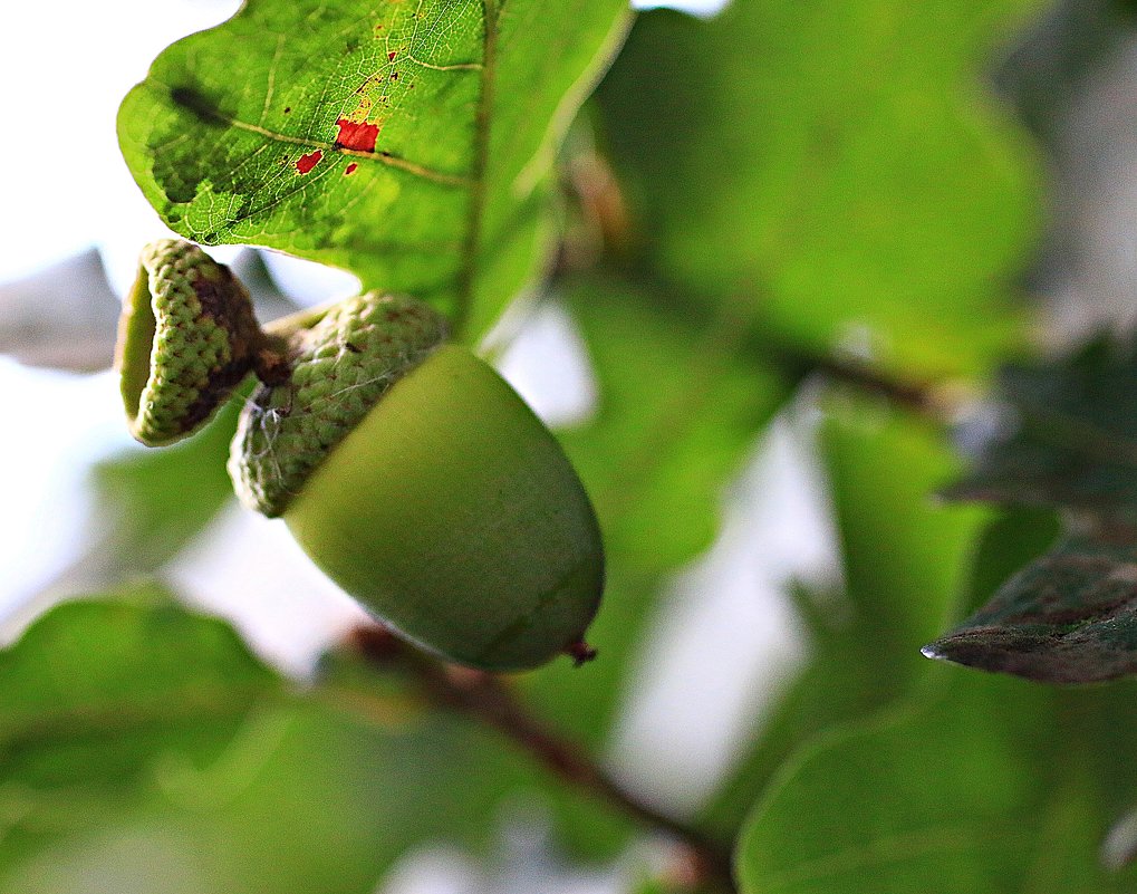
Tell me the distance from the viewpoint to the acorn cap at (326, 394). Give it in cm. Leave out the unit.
10.7
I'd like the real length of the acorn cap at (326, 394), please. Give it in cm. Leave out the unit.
1.6
